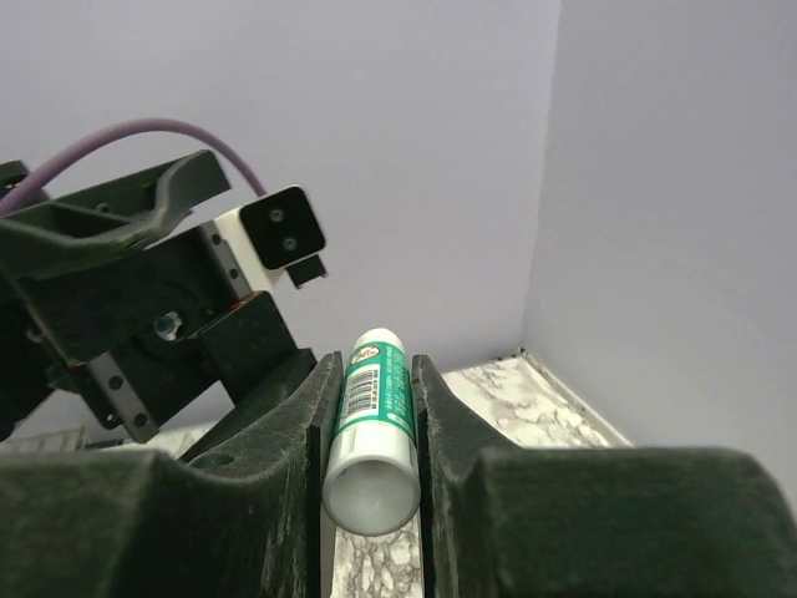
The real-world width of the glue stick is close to 0.017 m.
